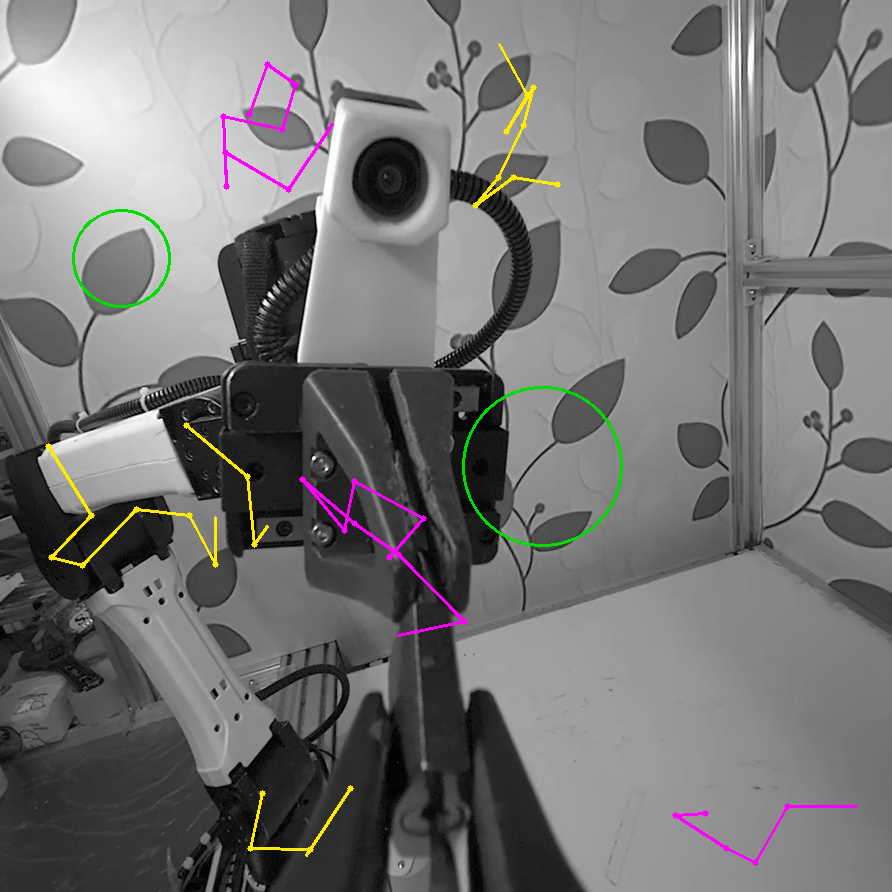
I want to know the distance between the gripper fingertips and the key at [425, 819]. approx 2.9 cm
